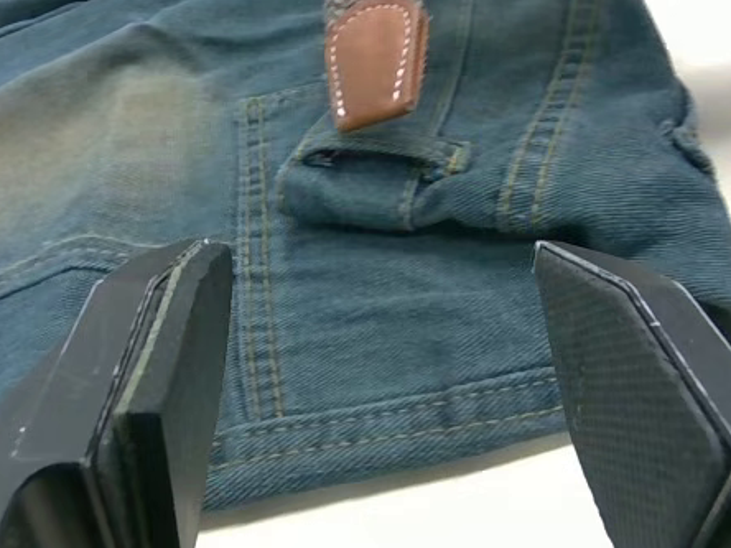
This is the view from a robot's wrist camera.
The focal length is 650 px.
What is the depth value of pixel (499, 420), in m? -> 0.156 metres
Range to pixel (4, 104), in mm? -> 262 millimetres
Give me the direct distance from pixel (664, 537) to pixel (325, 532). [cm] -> 9.8 centimetres
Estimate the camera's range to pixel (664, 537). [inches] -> 2.6 inches
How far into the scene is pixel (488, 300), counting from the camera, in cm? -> 17.0 centimetres
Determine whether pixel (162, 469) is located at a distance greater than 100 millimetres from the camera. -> no
